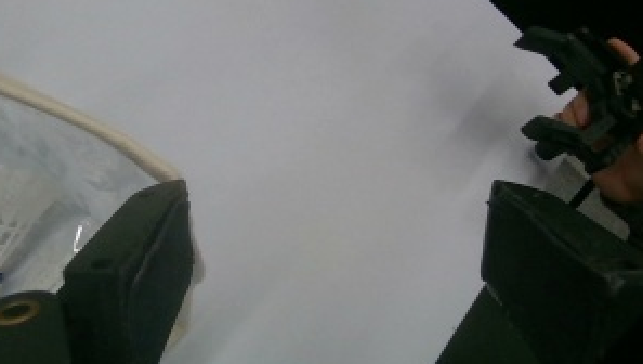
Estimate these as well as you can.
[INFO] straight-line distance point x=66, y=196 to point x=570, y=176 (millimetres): 533
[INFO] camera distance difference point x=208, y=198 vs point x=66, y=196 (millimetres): 47
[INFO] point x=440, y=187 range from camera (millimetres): 457
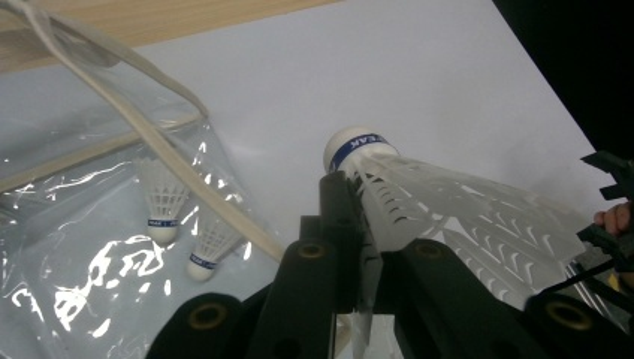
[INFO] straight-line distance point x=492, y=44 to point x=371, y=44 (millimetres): 241
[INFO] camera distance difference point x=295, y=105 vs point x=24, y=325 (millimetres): 136
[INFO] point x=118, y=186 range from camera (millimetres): 319
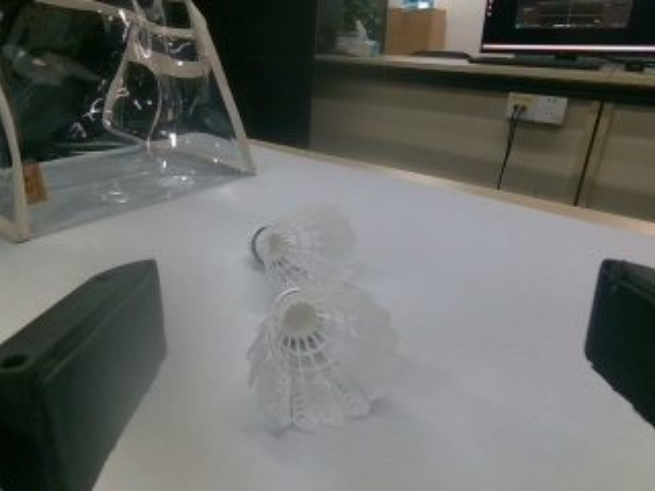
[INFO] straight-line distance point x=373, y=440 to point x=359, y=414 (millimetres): 15
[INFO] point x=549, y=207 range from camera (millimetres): 493
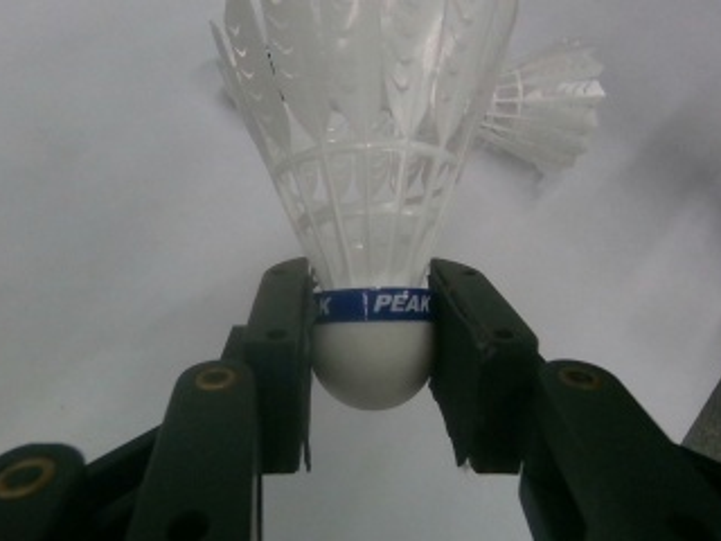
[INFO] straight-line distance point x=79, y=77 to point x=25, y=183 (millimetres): 53
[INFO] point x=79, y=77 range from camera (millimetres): 193
